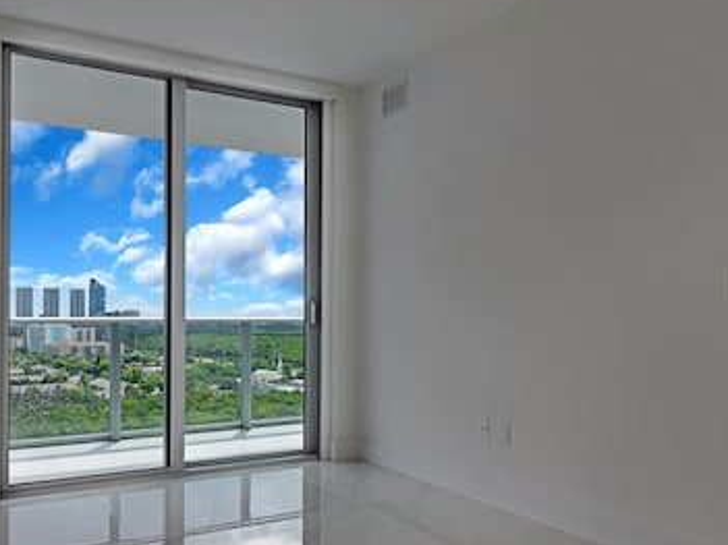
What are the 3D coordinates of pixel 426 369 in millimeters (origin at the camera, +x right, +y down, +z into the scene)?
(387, 613, 4204)

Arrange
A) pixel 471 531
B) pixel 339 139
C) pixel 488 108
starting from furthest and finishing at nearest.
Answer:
pixel 339 139 → pixel 488 108 → pixel 471 531

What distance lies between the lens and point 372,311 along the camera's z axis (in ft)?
15.5

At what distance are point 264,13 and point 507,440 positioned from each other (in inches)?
103

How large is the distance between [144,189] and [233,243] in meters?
0.69

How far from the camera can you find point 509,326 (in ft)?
11.9

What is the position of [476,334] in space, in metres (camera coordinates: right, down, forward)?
(0.63, 0.36, 3.83)

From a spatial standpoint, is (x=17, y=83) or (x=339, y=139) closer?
(x=17, y=83)

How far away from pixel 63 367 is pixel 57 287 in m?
0.54

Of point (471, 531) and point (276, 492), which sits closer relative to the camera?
point (471, 531)

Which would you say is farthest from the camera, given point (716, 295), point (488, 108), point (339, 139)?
point (339, 139)

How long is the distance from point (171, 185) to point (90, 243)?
0.63 metres

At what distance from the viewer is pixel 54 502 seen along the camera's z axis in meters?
3.62

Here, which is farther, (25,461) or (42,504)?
(25,461)

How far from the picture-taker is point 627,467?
9.78 ft

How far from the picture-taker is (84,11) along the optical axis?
3627 millimetres

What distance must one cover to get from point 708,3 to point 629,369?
5.00ft

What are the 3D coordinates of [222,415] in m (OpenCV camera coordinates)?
(-1.05, 1.06, 4.93)

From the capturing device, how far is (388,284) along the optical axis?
4.56m

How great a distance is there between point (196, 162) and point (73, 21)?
1.11 meters

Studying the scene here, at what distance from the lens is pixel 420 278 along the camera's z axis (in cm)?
427

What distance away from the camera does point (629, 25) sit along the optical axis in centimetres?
307

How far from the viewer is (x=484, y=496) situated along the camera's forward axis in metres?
3.70
